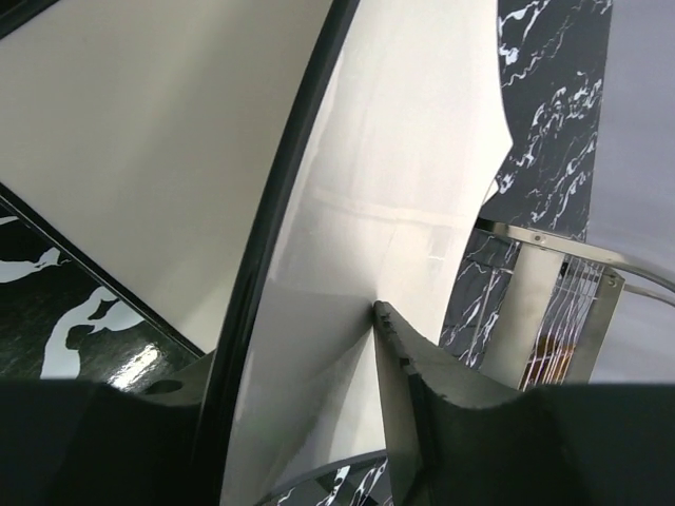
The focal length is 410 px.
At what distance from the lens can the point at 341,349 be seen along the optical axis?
12.7 centimetres

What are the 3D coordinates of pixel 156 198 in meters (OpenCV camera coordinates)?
(-0.066, -0.021, 0.149)

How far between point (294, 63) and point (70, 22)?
8.4cm

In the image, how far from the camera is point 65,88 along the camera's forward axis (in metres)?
0.120

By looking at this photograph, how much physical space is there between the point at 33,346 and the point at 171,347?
4.9cm

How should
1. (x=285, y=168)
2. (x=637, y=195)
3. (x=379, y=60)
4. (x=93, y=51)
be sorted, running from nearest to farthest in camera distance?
(x=285, y=168) < (x=379, y=60) < (x=93, y=51) < (x=637, y=195)

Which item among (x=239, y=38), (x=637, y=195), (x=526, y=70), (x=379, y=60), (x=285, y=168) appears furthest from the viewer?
(x=637, y=195)

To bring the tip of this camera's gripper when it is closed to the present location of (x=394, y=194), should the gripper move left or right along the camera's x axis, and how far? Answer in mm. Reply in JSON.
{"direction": "right", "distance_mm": 20}

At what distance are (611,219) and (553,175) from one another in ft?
0.758

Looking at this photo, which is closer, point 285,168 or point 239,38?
point 285,168

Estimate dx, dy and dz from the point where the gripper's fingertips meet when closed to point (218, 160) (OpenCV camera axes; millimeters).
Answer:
(-46, -57, 13)

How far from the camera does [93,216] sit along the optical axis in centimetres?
13.5

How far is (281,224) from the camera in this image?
3.17 inches

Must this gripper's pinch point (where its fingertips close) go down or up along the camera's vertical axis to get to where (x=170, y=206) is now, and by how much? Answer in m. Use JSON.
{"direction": "up", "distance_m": 0.038}

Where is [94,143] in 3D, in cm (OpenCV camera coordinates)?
(-7.8, -3.6, 12.9)

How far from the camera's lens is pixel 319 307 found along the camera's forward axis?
0.107 m

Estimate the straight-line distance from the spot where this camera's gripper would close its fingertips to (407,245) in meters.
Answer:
0.037

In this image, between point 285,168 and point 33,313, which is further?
point 33,313

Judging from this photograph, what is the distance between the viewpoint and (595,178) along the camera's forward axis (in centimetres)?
58.7

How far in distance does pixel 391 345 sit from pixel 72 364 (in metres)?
0.116

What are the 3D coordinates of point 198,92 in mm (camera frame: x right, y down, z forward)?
(-51, -60, 149)

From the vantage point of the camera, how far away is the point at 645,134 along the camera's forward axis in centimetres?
50.7

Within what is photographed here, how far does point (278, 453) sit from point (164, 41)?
0.134m

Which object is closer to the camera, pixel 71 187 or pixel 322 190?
pixel 322 190

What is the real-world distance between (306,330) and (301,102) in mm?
54

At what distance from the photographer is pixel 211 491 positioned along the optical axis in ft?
0.210

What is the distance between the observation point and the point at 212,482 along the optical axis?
0.063 m
